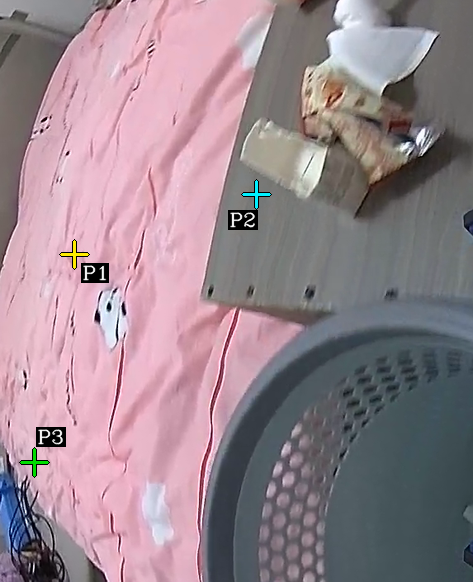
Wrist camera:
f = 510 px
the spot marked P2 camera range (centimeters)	34.9
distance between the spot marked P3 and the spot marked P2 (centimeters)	105.5
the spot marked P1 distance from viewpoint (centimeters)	101.5
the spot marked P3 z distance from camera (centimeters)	113.9
